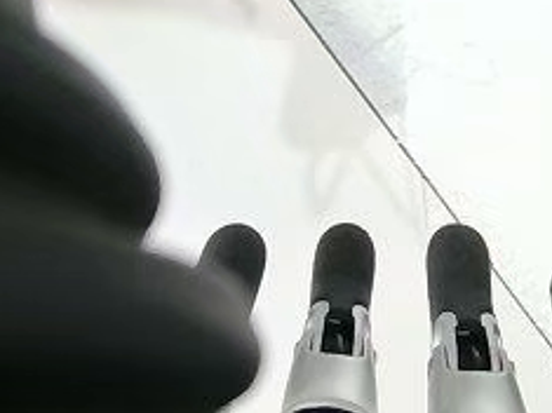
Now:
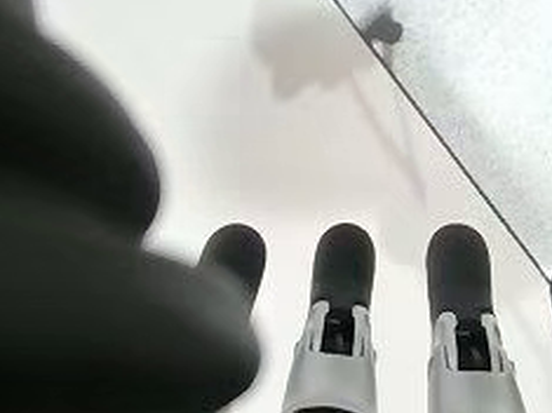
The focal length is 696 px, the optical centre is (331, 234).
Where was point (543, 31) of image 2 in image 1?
out of view
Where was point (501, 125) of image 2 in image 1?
out of view
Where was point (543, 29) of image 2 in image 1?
out of view
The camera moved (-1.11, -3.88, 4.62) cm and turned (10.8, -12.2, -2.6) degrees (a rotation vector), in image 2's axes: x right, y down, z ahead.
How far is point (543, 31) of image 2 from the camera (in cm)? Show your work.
In image 1: out of view, so can't triangulate
Depth ≈ 55.2 cm
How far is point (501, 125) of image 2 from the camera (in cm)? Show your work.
In image 1: out of view, so can't triangulate
Depth ≈ 58.4 cm
